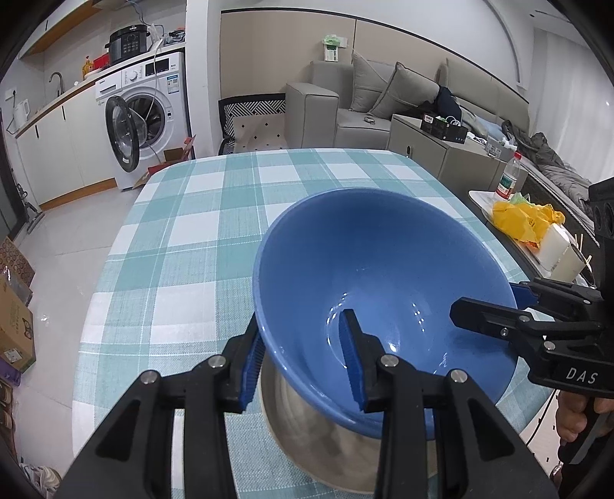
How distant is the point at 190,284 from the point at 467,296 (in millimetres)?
279

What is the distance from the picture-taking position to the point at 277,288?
12.3 cm

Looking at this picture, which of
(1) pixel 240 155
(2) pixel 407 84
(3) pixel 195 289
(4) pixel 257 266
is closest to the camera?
(4) pixel 257 266

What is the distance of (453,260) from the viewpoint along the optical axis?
16.1cm

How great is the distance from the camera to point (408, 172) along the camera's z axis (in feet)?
1.689

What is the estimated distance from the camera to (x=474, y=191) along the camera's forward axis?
705 millimetres

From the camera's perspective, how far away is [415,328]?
169 mm

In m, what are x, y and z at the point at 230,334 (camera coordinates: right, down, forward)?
(-0.074, 0.078, 0.213)

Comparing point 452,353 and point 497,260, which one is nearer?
point 452,353

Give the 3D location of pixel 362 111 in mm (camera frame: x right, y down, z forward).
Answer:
(414, -1043, 1440)

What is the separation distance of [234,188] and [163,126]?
1.164 meters

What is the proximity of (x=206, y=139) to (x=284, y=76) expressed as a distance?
0.828m

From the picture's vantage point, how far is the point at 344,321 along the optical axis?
0.109 meters

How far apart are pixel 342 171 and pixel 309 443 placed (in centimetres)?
48.1

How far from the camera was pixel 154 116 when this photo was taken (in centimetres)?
99.6

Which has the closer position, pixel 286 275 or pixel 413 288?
pixel 286 275

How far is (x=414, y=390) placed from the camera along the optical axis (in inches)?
2.41

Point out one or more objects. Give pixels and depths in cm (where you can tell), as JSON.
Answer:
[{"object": "large blue bowl", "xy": [368, 269], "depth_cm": 18.9}, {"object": "bottle", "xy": [509, 177]}, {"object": "washing machine", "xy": [146, 115]}, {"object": "yellow bag", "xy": [526, 219]}, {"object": "larger metal bowl", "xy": [319, 434], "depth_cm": 13.7}]
